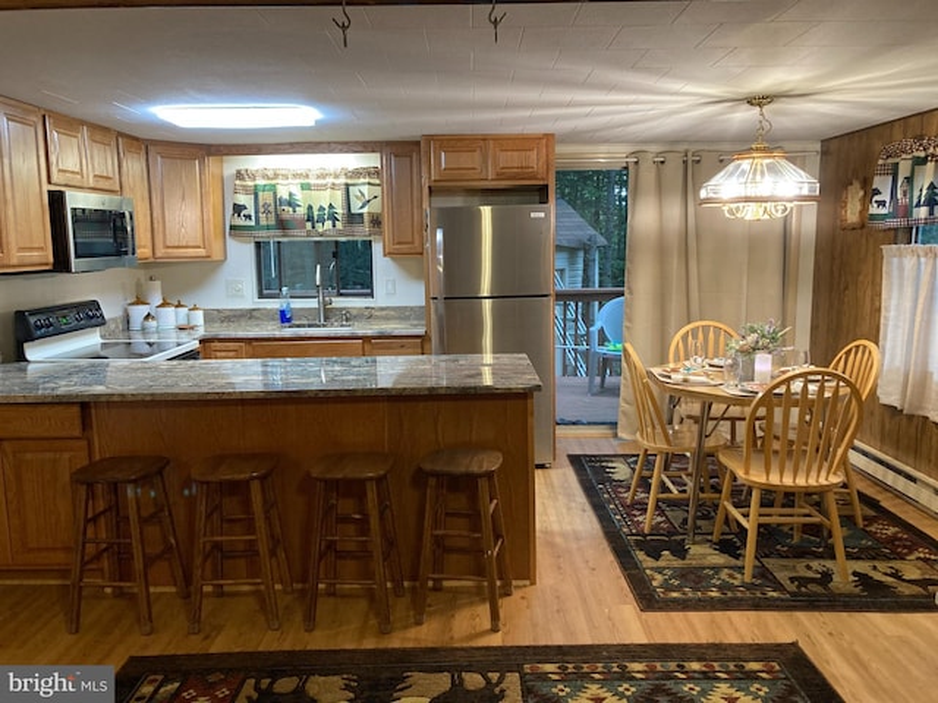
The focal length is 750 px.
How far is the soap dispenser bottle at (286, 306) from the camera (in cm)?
529.7
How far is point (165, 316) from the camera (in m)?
5.113
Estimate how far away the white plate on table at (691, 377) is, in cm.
373.0
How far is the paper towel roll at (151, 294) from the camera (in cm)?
520.7
